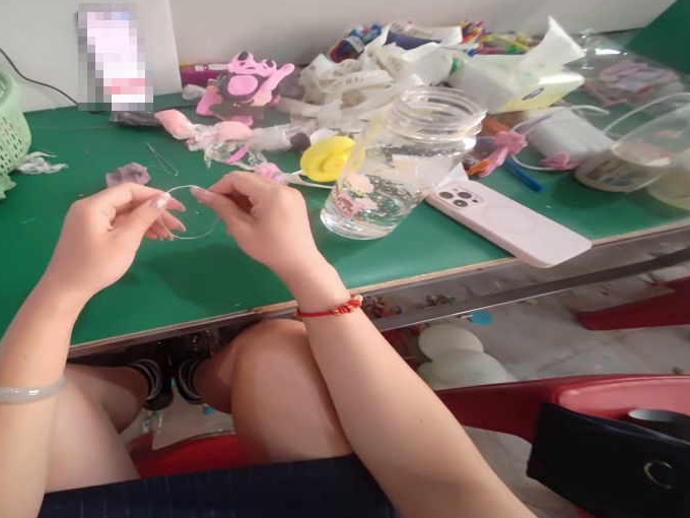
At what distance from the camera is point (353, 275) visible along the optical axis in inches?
15.78

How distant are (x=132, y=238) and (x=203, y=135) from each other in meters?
0.303

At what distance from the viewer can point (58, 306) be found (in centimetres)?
15.5

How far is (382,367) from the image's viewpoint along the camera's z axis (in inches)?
10.45

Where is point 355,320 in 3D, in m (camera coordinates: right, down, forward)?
(0.006, 0.061, 0.269)

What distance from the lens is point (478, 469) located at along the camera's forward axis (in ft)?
0.864

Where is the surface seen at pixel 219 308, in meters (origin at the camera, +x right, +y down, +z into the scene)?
(-0.118, 0.066, 0.304)

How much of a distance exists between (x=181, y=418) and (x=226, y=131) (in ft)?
3.046

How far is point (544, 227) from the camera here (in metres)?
0.453

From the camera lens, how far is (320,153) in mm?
385

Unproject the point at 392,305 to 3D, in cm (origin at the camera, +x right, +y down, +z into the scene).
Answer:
(14.1, 20.2, 124.4)

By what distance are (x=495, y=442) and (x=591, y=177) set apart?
921mm

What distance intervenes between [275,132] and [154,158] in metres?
0.173

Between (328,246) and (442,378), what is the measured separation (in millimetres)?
718

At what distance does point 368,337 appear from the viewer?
10.68 inches

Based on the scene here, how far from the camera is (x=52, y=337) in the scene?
0.155m

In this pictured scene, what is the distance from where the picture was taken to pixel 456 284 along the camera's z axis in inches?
55.77

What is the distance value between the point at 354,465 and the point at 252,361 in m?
0.118
